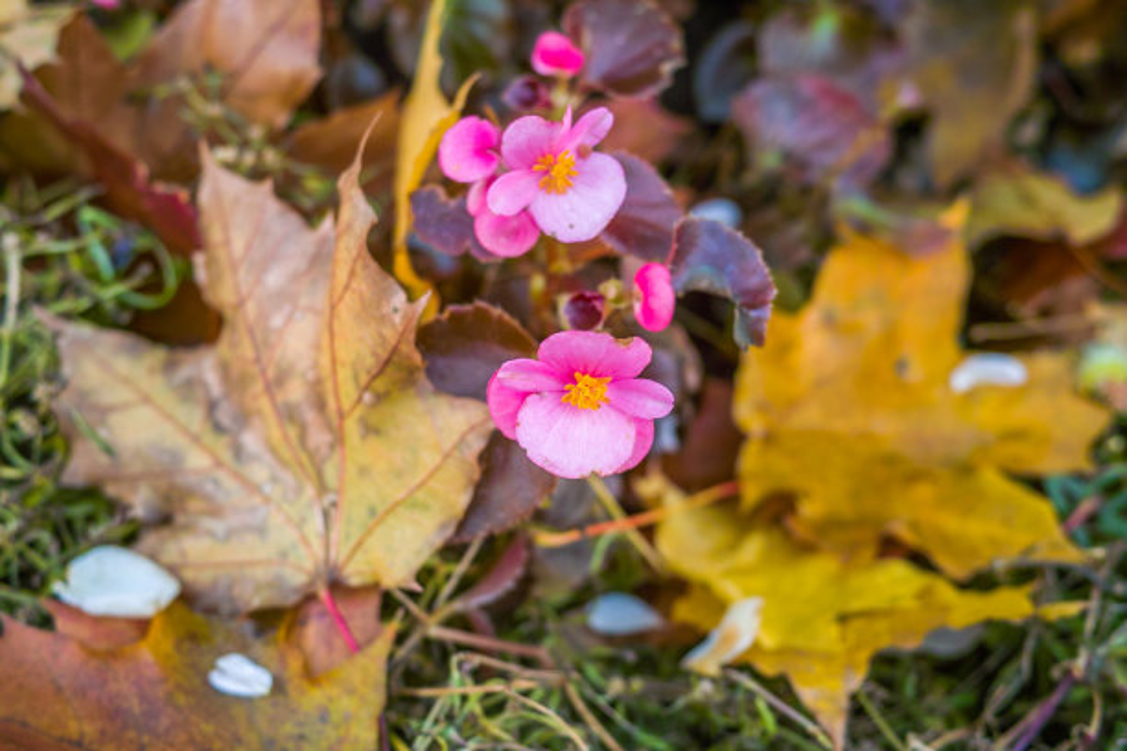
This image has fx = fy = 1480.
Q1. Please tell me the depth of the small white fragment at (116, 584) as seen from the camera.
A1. 10.9 inches

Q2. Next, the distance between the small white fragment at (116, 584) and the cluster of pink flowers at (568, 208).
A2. 4.5 inches

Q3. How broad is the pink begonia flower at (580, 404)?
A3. 1.1 inches

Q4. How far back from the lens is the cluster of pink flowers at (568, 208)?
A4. 9.2 inches

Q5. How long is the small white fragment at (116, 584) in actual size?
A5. 0.9 inches

